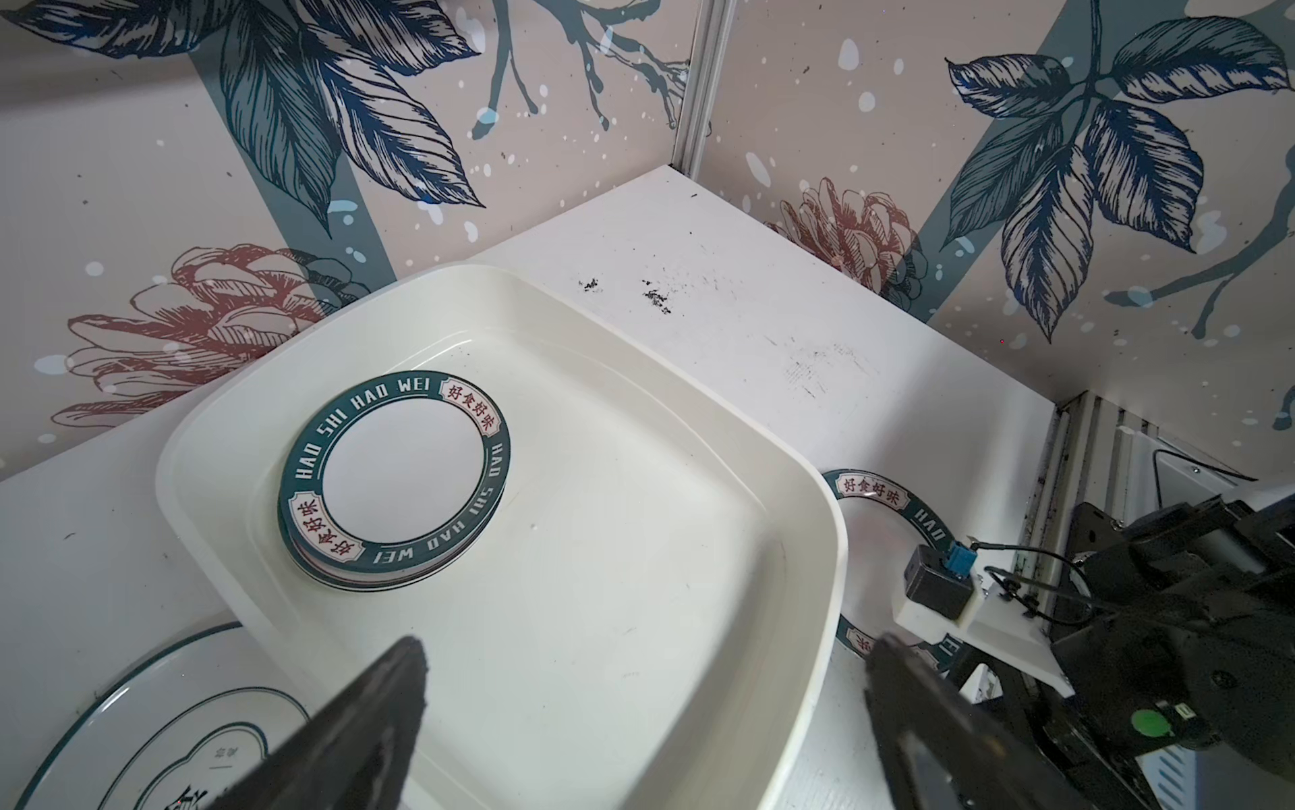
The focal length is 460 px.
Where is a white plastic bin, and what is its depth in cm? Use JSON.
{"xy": [631, 561], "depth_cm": 40.7}
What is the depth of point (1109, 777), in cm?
23.7
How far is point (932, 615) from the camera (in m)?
0.288
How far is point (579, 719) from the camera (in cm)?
33.5
